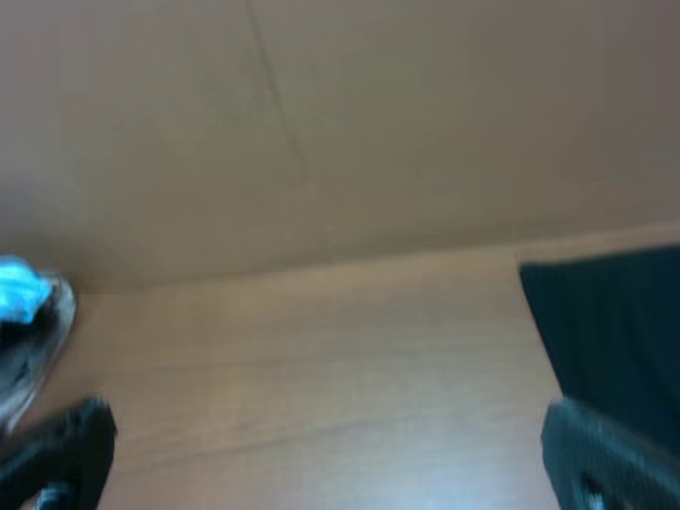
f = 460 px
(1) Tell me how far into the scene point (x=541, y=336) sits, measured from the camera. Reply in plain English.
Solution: Around 22.9 inches.
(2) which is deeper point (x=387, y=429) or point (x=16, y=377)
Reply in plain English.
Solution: Point (x=16, y=377) is the farther one.
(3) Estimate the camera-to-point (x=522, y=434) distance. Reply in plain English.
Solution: I'd say 20.2 inches.
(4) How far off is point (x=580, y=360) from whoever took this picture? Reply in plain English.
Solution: Point (x=580, y=360) sits about 21.6 inches away.
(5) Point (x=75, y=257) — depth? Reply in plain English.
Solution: It's about 29.2 inches away.
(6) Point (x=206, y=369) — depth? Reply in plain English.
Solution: Point (x=206, y=369) sits about 25.7 inches away.
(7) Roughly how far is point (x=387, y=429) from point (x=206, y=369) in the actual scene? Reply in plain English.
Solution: 10.7 inches or so.
